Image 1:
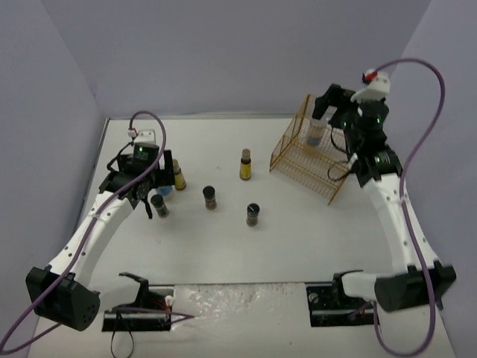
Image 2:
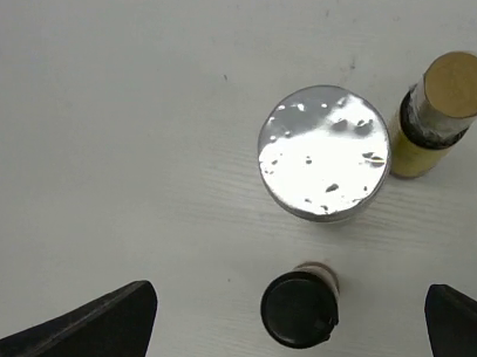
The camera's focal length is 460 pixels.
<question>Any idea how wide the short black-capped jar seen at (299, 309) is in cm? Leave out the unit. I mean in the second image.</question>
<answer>4.0</answer>
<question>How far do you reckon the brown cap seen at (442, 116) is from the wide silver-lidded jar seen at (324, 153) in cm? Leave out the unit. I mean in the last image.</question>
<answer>5.2</answer>
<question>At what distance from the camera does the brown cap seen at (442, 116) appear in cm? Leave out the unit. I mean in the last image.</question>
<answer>18.9</answer>
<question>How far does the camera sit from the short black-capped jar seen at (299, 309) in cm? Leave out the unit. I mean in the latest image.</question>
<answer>23.4</answer>
